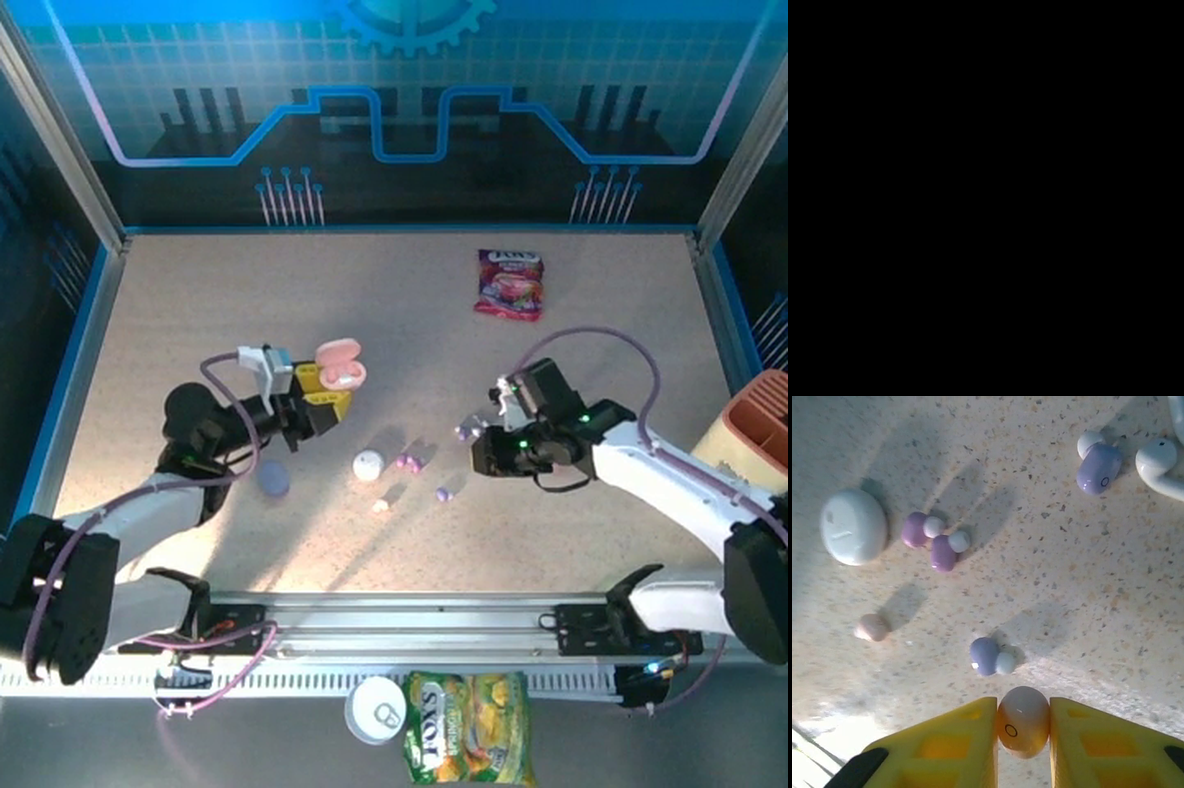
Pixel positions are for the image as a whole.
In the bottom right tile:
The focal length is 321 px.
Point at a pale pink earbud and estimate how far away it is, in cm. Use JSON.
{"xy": [1022, 718], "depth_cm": 8.5}
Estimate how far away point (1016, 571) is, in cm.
17.3
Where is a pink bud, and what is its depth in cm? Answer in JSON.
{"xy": [872, 627], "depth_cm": 21.3}
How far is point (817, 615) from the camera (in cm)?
25.9
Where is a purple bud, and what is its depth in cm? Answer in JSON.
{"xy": [984, 654], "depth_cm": 17.5}
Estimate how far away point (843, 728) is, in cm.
26.1
